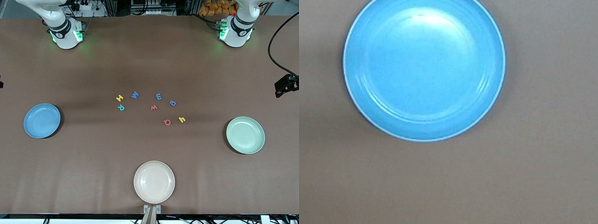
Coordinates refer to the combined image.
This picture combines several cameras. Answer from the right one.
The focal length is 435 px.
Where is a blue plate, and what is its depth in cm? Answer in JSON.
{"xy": [426, 60], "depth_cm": 54.6}
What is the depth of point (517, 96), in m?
0.553
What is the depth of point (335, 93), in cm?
56.0
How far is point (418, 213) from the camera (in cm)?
58.7
